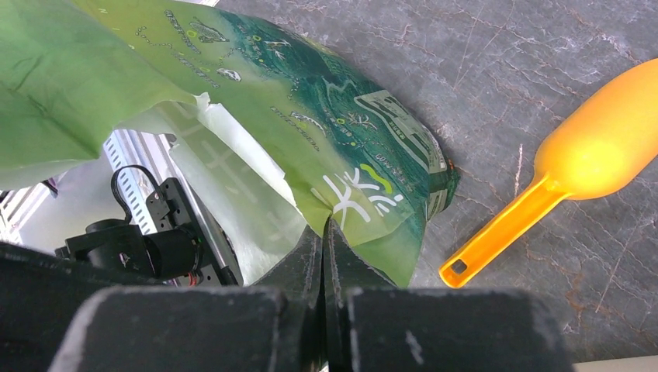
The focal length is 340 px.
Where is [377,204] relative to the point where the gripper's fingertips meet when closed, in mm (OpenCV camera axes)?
(27, -9, 18)

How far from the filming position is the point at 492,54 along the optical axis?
286 mm

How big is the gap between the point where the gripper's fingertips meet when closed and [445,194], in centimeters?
15.1

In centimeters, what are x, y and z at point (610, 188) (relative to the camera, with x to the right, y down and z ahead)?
(20.0, 0.1, 23.4)

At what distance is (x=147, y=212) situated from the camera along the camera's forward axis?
1.629 feet

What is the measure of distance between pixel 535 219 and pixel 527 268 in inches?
1.96

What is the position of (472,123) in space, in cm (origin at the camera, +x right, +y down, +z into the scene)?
(12.8, -5.6, 29.6)

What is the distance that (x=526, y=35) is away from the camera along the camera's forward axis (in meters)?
0.274

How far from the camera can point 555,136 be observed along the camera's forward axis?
251 millimetres

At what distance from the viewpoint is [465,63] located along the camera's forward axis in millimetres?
296

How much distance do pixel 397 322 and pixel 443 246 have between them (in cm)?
30.0

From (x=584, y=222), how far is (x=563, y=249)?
0.089 feet

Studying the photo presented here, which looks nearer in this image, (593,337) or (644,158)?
(644,158)

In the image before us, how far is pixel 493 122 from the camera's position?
11.34 inches

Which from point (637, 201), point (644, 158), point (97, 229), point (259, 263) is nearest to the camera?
point (259, 263)

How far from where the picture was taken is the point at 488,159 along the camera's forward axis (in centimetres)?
29.1

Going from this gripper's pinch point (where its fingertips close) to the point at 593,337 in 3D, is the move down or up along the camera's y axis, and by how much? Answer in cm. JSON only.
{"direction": "down", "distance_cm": 10.2}

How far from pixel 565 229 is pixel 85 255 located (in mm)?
428

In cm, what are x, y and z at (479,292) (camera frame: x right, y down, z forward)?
(1.6, 1.1, 3.4)

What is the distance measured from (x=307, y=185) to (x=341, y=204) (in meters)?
0.018

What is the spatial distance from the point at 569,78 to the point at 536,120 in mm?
39

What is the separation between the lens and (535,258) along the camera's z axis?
27.9 cm

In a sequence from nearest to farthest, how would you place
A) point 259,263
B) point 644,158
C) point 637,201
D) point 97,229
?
point 259,263 → point 644,158 → point 637,201 → point 97,229

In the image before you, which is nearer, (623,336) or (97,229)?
(623,336)

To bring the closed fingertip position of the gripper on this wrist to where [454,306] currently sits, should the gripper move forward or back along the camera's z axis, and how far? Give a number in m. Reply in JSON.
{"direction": "back", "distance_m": 0.116}

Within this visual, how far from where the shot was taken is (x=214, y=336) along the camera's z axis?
1.23 inches

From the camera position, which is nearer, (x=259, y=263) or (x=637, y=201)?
(x=259, y=263)
